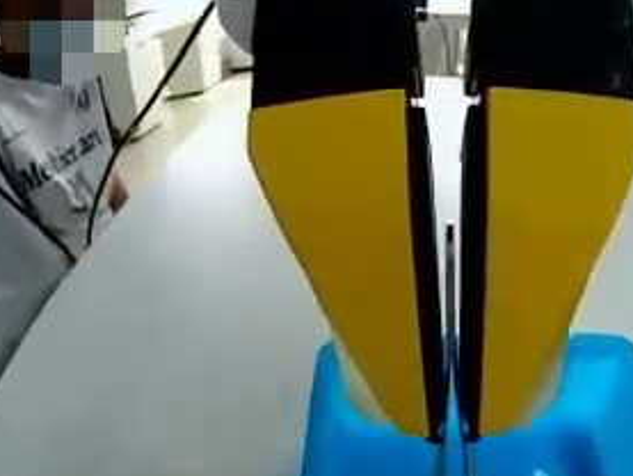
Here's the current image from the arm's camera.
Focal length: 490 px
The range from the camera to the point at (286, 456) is 19.3 cm.
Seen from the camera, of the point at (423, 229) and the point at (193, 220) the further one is the point at (193, 220).
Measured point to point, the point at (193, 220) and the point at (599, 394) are 32.9 cm apart.
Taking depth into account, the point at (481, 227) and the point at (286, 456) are 16.8 cm apart.
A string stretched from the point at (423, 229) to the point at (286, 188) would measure 1.8 cm.
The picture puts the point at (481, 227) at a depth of 5.8 cm.
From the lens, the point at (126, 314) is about 30.1 cm away.
